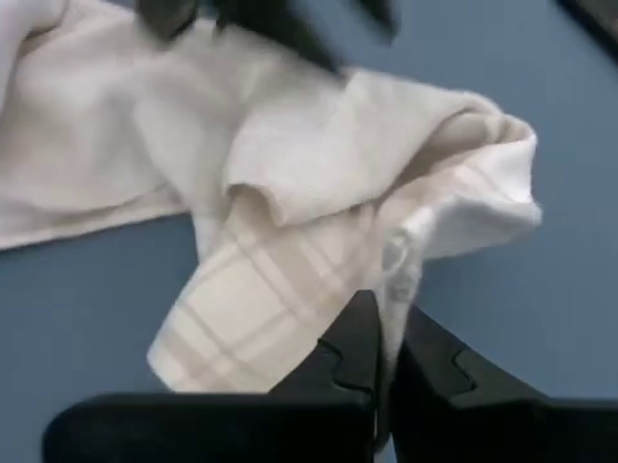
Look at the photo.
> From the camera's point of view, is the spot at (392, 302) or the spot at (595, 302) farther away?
spot at (595, 302)
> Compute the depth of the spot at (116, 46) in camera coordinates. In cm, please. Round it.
29
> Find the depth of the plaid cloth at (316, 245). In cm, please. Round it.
22
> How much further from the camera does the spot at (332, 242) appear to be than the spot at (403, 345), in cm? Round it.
15
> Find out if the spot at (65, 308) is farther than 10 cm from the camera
yep
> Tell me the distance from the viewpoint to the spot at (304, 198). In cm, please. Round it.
22
